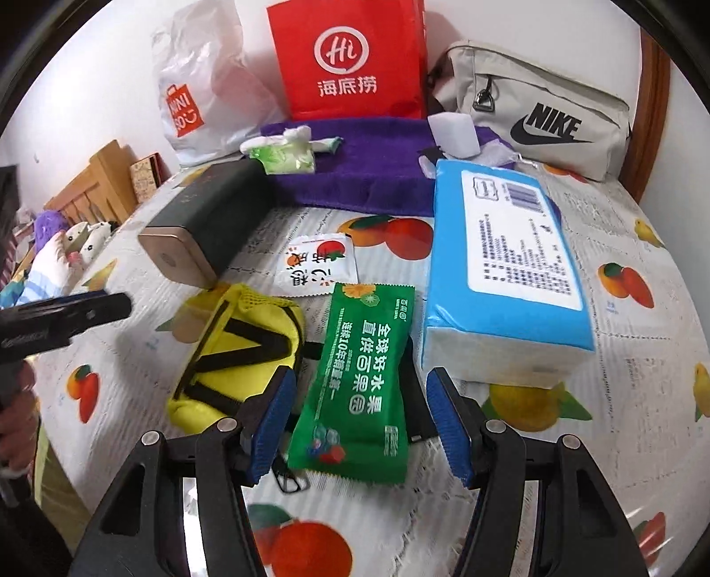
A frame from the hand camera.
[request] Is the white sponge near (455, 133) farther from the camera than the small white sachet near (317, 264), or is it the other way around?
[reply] the white sponge
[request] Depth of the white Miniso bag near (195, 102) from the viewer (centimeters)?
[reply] 29.4 cm
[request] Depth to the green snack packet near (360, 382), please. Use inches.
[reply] 5.4 in
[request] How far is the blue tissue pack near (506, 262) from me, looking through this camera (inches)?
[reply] 4.8 in
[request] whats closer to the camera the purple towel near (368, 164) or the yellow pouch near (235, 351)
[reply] the yellow pouch
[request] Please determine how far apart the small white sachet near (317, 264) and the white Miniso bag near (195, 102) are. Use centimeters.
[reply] 38.8 cm
